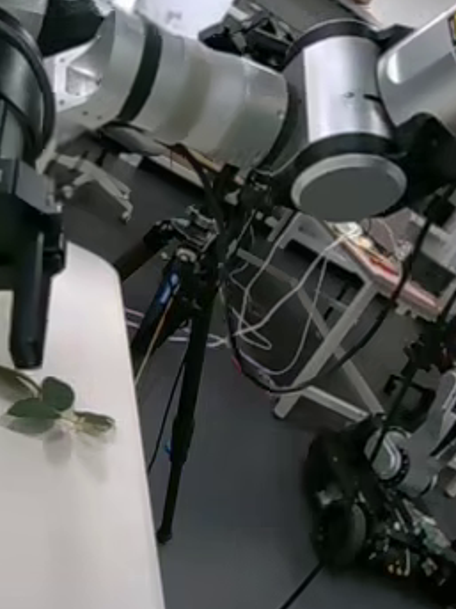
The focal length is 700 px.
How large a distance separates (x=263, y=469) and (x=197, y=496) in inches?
18.26

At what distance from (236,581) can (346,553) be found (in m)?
0.472

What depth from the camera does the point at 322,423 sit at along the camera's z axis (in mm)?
3291

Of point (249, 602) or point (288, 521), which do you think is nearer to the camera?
point (249, 602)

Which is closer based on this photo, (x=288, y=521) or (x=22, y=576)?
(x=22, y=576)

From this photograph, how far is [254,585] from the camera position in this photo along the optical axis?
198.8 cm

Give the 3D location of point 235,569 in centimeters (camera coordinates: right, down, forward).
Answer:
(2.0, 76.7, 199.8)

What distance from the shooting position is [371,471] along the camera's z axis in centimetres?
261.9

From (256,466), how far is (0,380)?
2.061 m

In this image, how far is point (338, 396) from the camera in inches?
135.04

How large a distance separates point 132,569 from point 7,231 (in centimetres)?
33.3

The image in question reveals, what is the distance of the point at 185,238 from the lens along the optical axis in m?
1.348

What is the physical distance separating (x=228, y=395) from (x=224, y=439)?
370 millimetres

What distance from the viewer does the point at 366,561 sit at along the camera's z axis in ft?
7.686

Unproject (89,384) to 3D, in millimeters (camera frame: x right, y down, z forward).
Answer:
(-148, 86, 734)

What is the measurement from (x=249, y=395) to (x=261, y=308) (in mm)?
942

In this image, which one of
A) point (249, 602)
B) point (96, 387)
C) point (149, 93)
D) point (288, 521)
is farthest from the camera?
point (288, 521)

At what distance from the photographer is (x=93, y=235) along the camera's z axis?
367.3cm

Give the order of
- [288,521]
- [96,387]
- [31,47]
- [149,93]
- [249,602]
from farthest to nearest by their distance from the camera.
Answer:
1. [288,521]
2. [249,602]
3. [96,387]
4. [149,93]
5. [31,47]

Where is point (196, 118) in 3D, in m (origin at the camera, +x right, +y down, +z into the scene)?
(-0.022, -0.126, 0.473)

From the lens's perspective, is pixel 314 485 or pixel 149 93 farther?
pixel 314 485

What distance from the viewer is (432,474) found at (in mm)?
2669

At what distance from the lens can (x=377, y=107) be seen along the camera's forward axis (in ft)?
1.511
